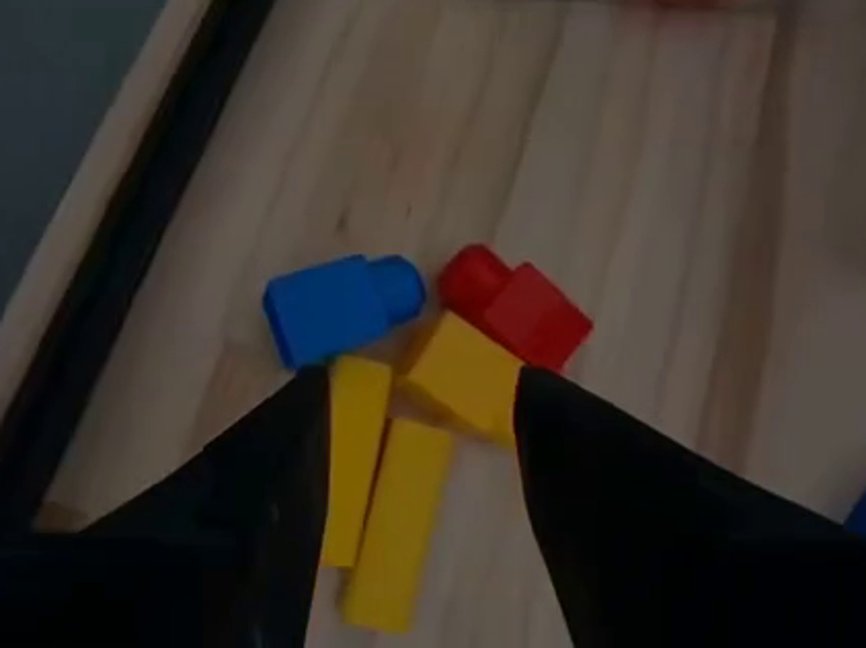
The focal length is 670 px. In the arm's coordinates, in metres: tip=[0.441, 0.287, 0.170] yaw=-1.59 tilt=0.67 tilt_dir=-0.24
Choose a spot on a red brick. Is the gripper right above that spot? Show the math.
Red brick: pixel (518, 304)
Where the gripper would land: (330, 453)
Gap right in the picture: about 0.069 m
Gap up in the picture: about 0.054 m
Picture right, in the arm's axes = (cos(yaw), sin(yaw)) = (cos(-1.59), sin(-1.59)) = (-0.019, -1.000)
Picture up, in the arm's axes = (-sin(yaw), cos(yaw)) = (1.000, -0.019)
Move = gap right * picture right + gap up * picture up = 0.069 * (-0.019, -1.000) + 0.054 * (1.000, -0.019) = (0.053, -0.070) m
Target = tip + move = (0.441, 0.287) + (0.053, -0.070) = (0.494, 0.217) m
Distance to move = sqrt(0.053^2 + (-0.070)^2) = 0.088 m
Lined up (within 0.02 m)? 0.088 >= 0.02, so no
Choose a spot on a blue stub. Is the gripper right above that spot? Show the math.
Blue stub: pixel (341, 304)
Where the gripper would land: (330, 453)
Gap right in the picture: about 0.000 m
Gap up in the picture: about 0.051 m
Picture right, in the arm's axes = (cos(yaw), sin(yaw)) = (cos(-1.59), sin(-1.59)) = (-0.019, -1.000)
Picture up, in the arm's axes = (-sin(yaw), cos(yaw)) = (1.000, -0.019)
Move = gap right * picture right + gap up * picture up = 0.000 * (-0.019, -1.000) + 0.051 * (1.000, -0.019) = (0.051, -0.001) m
Target = tip + move = (0.441, 0.287) + (0.051, -0.001) = (0.492, 0.286) m
Distance to move = sqrt(0.051^2 + (-0.001)^2) = 0.051 m
Lined up (within 0.02 m)? 0.051 >= 0.02, so no
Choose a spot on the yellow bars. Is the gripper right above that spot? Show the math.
Yellow bars: pixel (388, 495)
Where the gripper would land: (330, 453)
Gap right in the picture: about 0.020 m
Gap up in the picture: about -0.016 m
Picture right, in the arm's axes = (cos(yaw), sin(yaw)) = (cos(-1.59), sin(-1.59)) = (-0.019, -1.000)
Picture up, in the arm's axes = (-sin(yaw), cos(yaw)) = (1.000, -0.019)
Move = gap right * picture right + gap up * picture up = 0.020 * (-0.019, -1.000) + (-0.016) * (1.000, -0.019) = (-0.016, -0.020) m
Target = tip + move = (0.441, 0.287) + (-0.016, -0.020) = (0.425, 0.267) m
Distance to move = sqrt((-0.016)^2 + (-0.020)^2) = 0.026 m
Lined up (within 0.02 m)? 0.026 >= 0.02, so no
